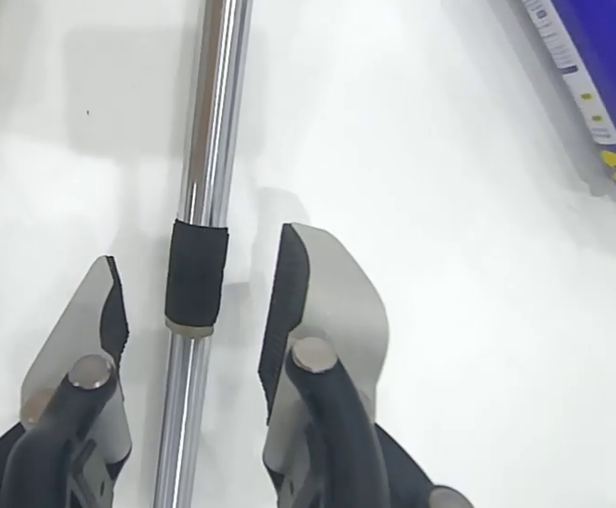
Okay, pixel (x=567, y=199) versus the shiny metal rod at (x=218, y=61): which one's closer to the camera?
the shiny metal rod at (x=218, y=61)
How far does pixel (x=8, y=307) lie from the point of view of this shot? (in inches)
5.8 in
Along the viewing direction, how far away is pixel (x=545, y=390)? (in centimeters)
18.1 cm
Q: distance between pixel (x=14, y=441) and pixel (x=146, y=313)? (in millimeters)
84 mm
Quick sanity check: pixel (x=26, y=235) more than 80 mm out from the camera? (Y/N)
Y
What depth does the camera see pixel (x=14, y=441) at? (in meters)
0.072 m
